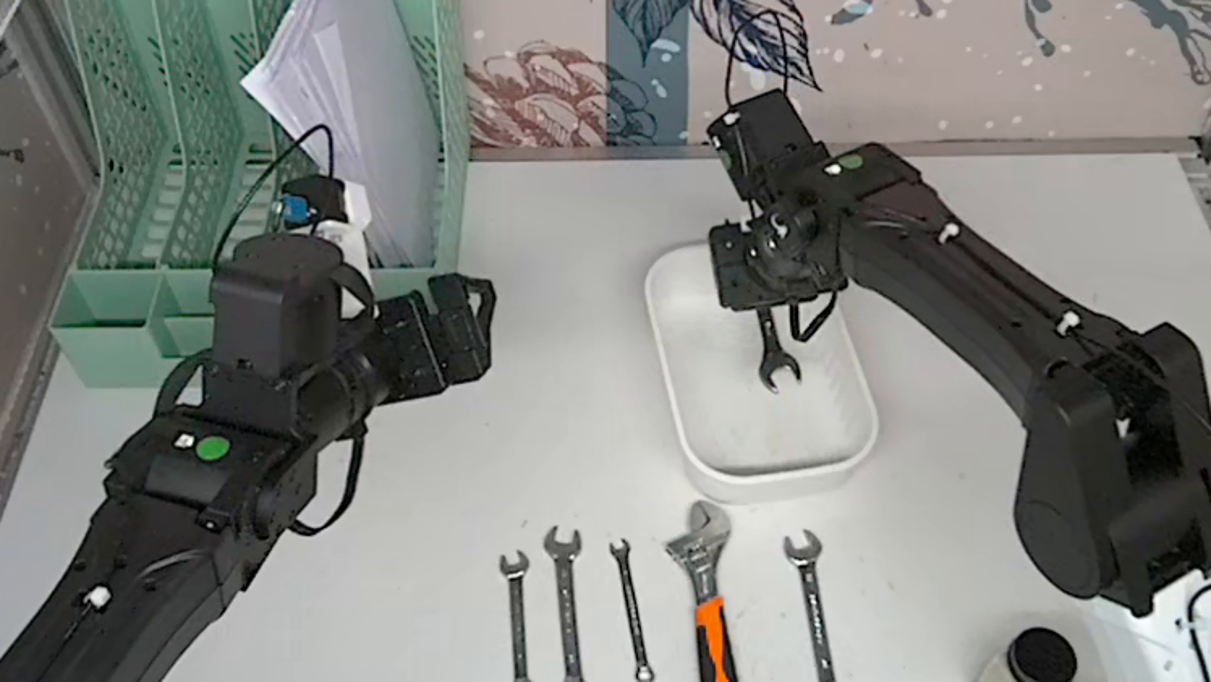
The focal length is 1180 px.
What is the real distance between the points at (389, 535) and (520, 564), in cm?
11.0
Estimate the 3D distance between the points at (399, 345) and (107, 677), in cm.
27.2
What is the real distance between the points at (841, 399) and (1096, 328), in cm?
42.1
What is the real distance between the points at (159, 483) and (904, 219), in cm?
43.3
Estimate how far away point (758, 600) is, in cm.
92.3
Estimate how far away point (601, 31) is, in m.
1.191
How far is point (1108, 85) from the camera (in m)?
1.237
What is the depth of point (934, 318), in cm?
68.0
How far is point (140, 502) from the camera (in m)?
0.547
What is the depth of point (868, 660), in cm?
89.3
